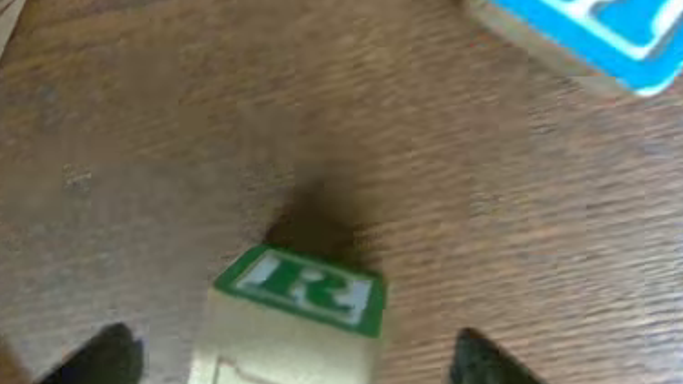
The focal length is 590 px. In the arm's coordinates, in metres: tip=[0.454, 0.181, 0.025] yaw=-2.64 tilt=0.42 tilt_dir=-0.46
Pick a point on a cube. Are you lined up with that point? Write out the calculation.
Cube: pixel (288, 339)
Going straight down, the gripper lands at: (289, 355)
Offset right in the picture ≈ -0.001 m
Offset up in the picture ≈ 0.003 m
Picture right, in the arm's axes = (cos(yaw), sin(yaw)) = (cos(-2.64), sin(-2.64)) = (-0.877, -0.481)
Picture up, in the arm's axes = (-sin(yaw), cos(yaw)) = (0.481, -0.877)
Move = offset right × picture right + offset up × picture up = -0.001 × (-0.877, -0.481) + 0.003 × (0.481, -0.877) = (0.002, -0.002) m
Target = tip + move = (0.454, 0.181) + (0.002, -0.002) = (0.456, 0.179) m
Distance to move = √(0.002² + (-0.002)²) = 0.003 m
Lined up (within 0.02 m)? 0.003 < 0.02, so yes
